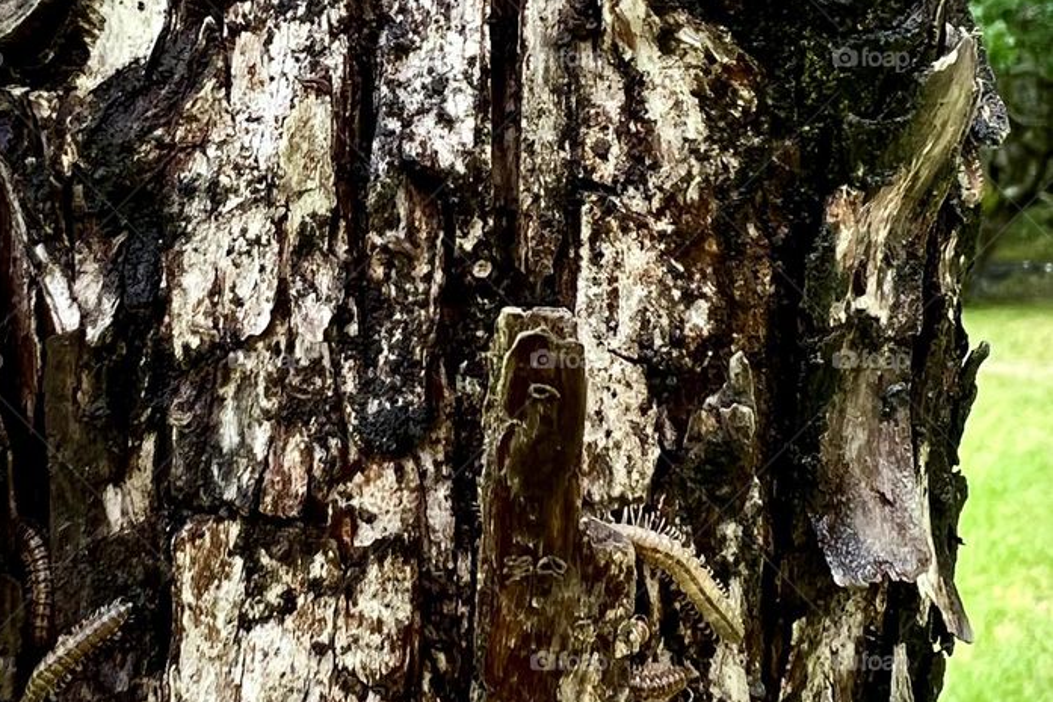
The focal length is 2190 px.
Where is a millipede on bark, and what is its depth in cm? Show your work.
Pixel: (683, 569)
Edge pixels: (626, 508), (742, 639)
Size in the image = sqrt((742 - 626)^2 + (639 - 508)^2) = 175 px
True size: about 4.0 cm
Depth = focal length * true size / size in the image = 2190 * 4.0 / 175 = 50.1 cm
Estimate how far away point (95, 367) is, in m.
0.509
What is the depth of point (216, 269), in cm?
50.1
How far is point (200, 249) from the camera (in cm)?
50.2
